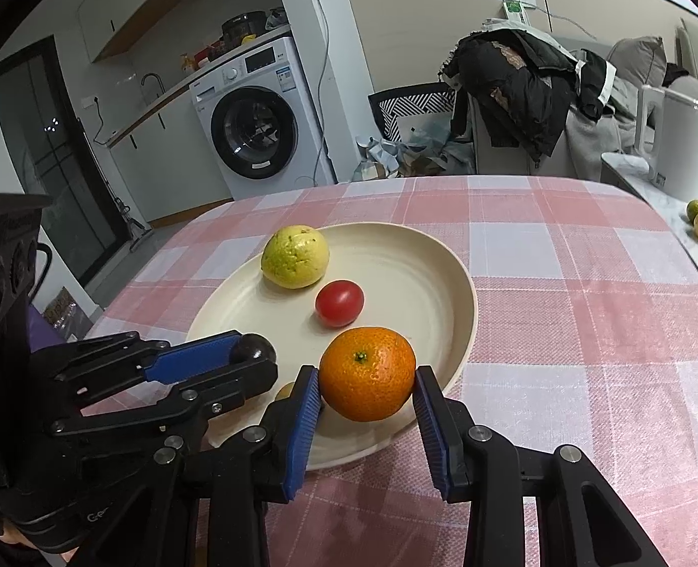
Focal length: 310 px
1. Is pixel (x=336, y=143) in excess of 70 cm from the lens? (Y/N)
Y.
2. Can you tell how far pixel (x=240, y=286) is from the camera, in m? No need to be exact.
Around 0.25 m.
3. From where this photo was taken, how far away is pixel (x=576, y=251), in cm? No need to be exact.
Around 20 cm.
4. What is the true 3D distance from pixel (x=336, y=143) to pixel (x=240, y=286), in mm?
Around 1206 mm.
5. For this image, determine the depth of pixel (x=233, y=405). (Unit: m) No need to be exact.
Around 0.12 m.
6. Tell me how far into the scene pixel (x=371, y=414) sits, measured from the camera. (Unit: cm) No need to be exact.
Around 11 cm.
